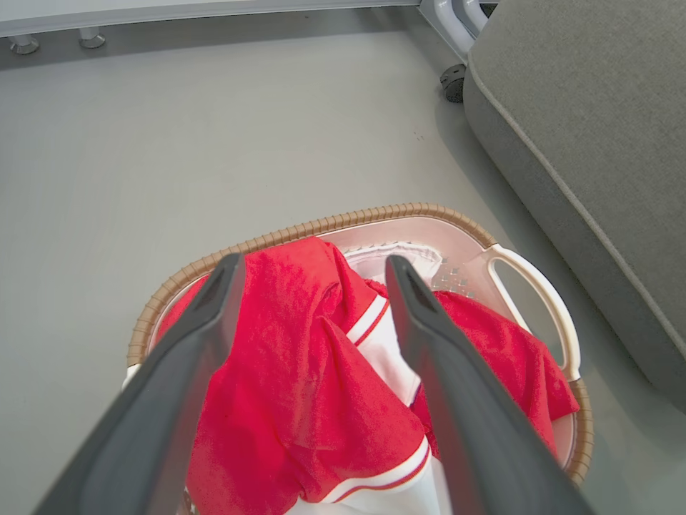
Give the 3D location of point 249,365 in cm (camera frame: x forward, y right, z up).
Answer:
(23.0, -6.3, -7.2)

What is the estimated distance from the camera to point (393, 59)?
2.050ft

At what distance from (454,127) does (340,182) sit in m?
0.241

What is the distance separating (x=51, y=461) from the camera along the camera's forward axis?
27.6 cm

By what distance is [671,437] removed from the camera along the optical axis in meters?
0.448

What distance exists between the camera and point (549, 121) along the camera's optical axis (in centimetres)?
40.4

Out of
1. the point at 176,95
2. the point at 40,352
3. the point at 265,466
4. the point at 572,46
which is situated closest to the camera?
the point at 265,466

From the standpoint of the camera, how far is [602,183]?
37.9cm

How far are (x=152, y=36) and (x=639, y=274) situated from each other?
28.08 inches

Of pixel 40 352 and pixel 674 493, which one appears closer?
pixel 40 352

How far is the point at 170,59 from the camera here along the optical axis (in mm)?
494

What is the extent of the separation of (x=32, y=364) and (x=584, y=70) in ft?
2.008

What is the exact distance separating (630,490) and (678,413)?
0.131 m

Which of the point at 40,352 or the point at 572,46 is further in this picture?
the point at 572,46

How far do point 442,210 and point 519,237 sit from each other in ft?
0.880

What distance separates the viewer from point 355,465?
23.2cm

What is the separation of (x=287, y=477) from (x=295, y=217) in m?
0.282

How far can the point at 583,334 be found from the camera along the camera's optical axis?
0.476 meters

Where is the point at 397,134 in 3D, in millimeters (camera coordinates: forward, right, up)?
(547, 84, 192)

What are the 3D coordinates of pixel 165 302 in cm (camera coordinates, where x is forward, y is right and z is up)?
(21.7, -11.5, -2.9)

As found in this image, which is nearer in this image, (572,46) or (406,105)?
(572,46)

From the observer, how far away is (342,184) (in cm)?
47.8

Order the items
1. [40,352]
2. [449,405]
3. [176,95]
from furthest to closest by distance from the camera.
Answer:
1. [176,95]
2. [40,352]
3. [449,405]
